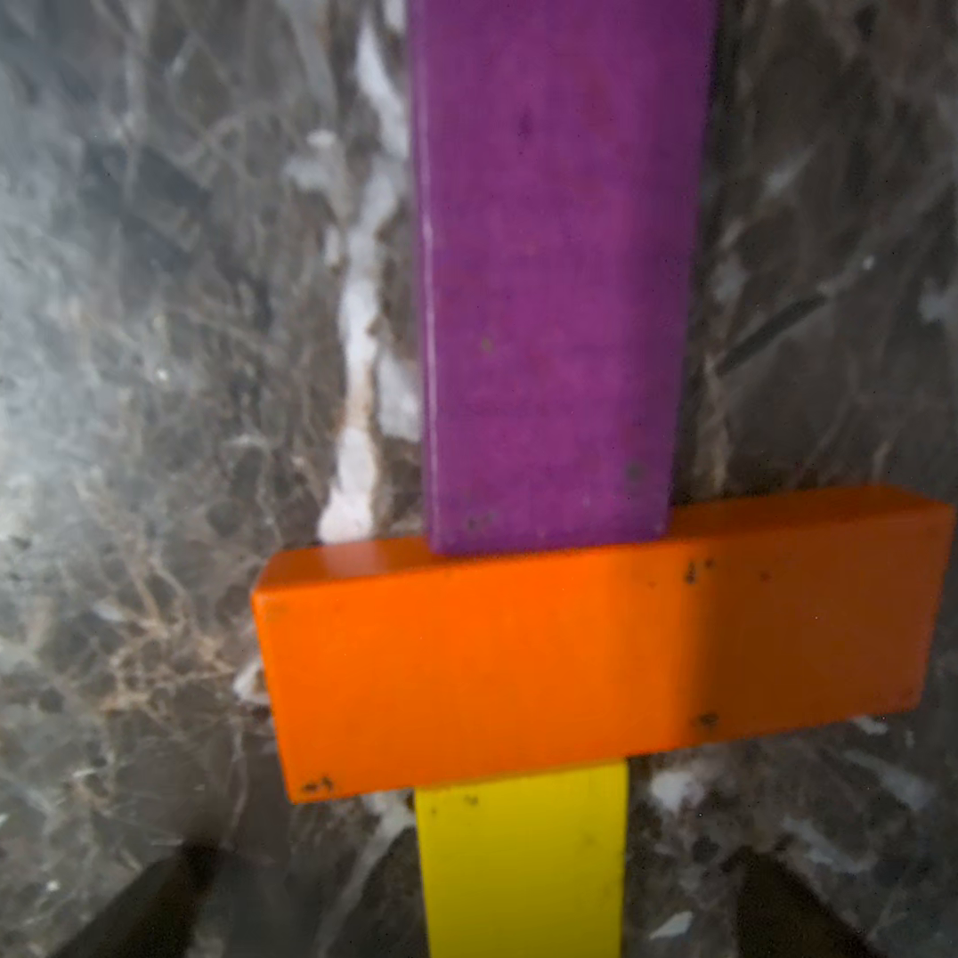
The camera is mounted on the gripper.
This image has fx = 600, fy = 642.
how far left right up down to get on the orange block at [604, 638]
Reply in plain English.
Shift 1.9 cm right and 4.5 cm up.
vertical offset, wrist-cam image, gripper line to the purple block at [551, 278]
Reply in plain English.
Approximately 8.3 cm up.
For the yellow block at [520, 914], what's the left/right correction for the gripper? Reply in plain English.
Probably 1.0 cm right.
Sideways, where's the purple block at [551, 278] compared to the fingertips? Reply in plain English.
For the purple block at [551, 278]: 1.0 cm right.
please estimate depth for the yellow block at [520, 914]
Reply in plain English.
Close to 8.8 cm.
